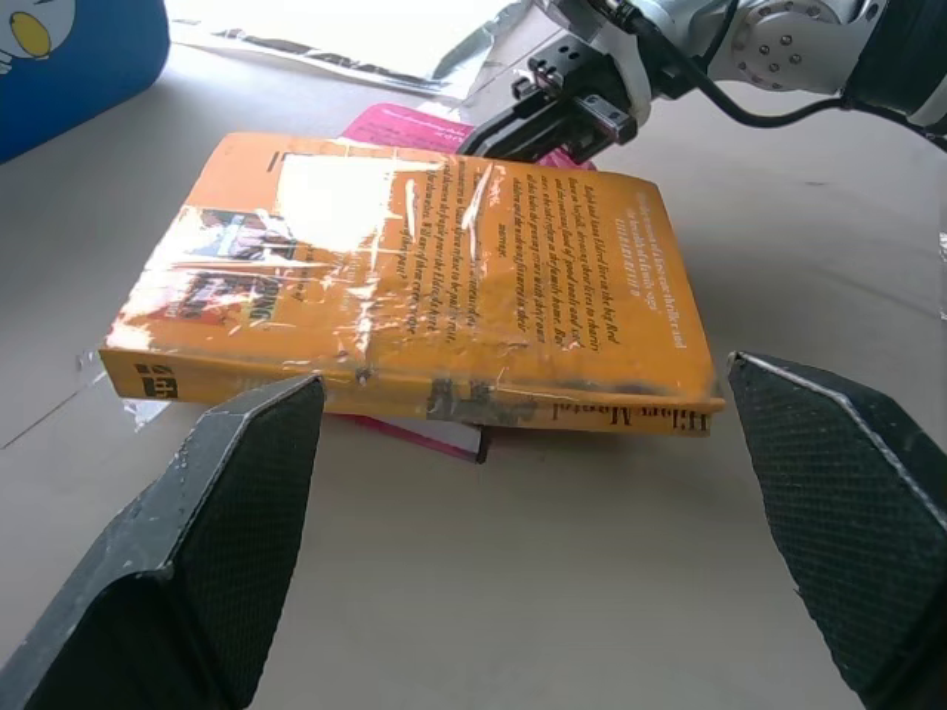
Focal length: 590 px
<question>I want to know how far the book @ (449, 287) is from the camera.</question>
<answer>22.2 centimeters.</answer>
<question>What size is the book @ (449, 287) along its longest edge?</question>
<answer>20.9 centimeters.</answer>
